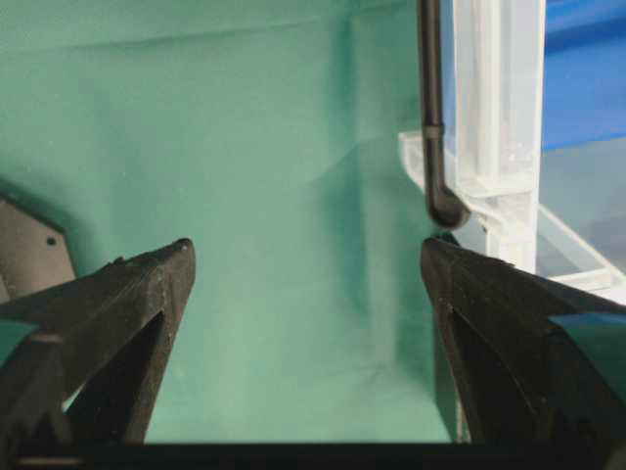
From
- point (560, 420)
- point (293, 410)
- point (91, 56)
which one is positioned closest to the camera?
point (560, 420)

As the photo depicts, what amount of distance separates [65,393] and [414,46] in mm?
296

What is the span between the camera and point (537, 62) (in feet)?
0.663

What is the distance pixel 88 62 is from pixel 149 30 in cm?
3.7

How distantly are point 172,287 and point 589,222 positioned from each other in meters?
0.338

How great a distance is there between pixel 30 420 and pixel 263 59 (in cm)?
27.8

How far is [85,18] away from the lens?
0.321m

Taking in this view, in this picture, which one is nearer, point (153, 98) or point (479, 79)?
point (479, 79)

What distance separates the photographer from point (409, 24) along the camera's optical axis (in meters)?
0.340

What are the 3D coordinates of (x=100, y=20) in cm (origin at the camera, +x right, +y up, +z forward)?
(-10.5, 10.9, 32.2)

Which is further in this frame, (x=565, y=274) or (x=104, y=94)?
(x=104, y=94)

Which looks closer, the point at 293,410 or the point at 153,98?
the point at 153,98

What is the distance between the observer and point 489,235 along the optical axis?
9.27 inches

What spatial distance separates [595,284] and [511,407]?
143mm

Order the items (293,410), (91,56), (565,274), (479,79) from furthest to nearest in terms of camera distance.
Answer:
(293,410), (91,56), (565,274), (479,79)

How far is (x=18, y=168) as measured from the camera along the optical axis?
13.73 inches

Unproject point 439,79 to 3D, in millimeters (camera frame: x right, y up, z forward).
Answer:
(57, 63, 261)

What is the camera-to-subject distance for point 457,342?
139 millimetres

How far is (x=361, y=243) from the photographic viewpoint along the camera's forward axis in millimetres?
392

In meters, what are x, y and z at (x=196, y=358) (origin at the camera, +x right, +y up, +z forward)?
(-0.071, -0.085, 0.414)

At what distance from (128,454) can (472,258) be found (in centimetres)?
8.9

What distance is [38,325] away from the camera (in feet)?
0.328

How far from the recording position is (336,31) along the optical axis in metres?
0.337
